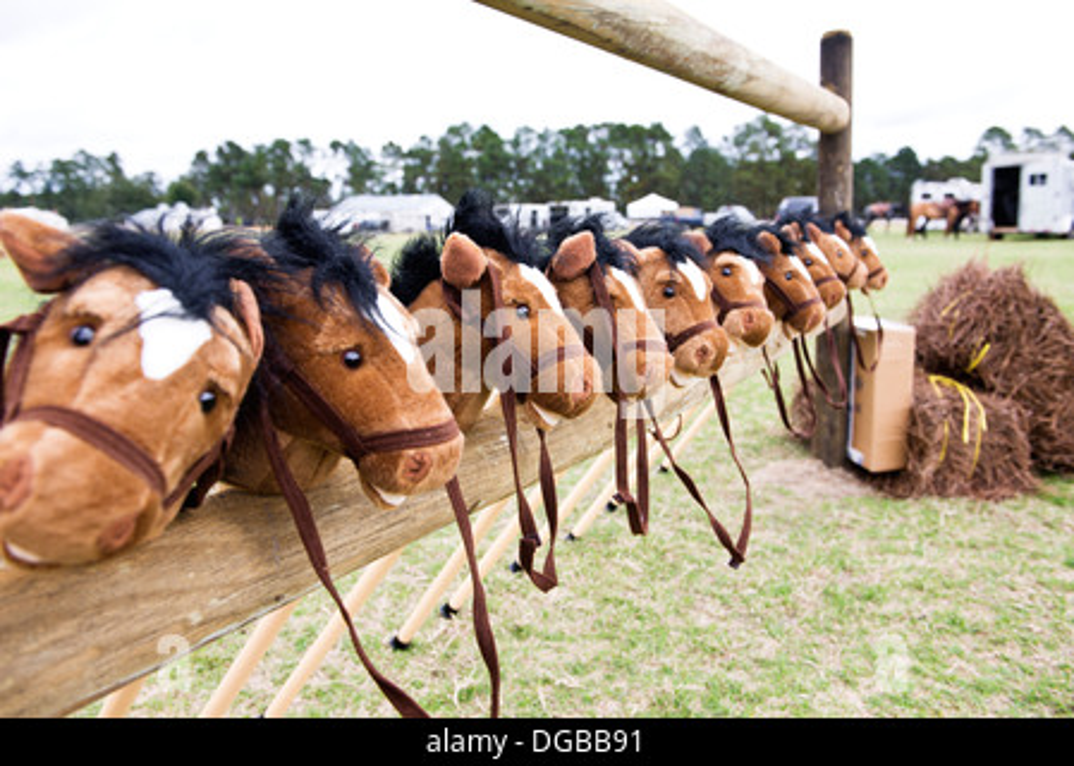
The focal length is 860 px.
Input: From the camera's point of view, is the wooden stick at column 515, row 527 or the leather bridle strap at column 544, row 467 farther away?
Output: wooden stick
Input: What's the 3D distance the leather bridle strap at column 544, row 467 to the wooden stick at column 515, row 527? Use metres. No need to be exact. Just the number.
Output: 0.7
